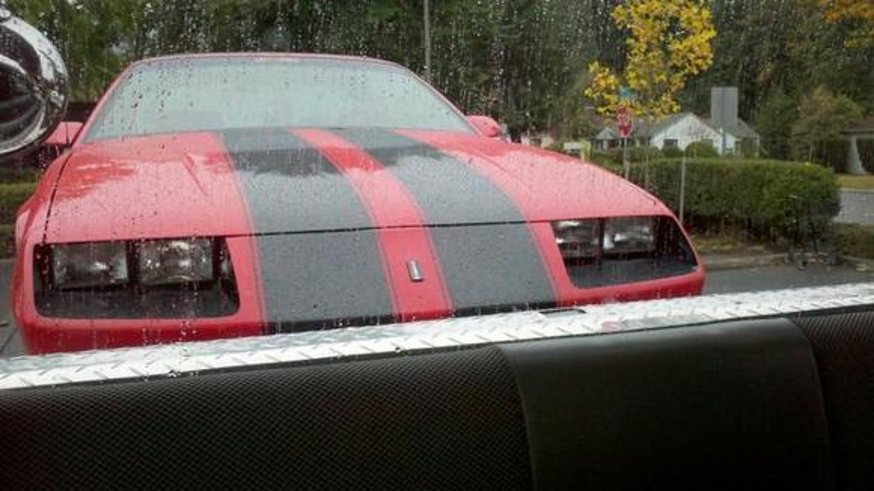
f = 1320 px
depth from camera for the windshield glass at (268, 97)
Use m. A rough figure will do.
4.6 m.

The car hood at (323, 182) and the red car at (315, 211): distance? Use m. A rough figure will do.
0.2 m.

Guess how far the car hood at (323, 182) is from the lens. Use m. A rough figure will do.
3.7 m.

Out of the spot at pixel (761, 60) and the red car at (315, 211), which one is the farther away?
The spot at pixel (761, 60).

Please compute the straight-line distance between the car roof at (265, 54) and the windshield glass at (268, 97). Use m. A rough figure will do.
0.3 m.

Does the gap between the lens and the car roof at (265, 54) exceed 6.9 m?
No.

